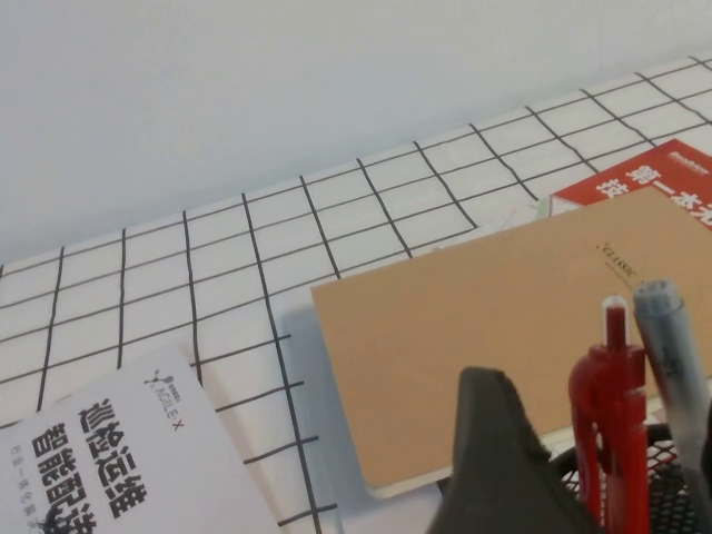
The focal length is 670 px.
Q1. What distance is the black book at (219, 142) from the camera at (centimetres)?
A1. There isn't a black book in this view.

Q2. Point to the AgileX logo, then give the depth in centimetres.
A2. (167, 399), 37.1 cm

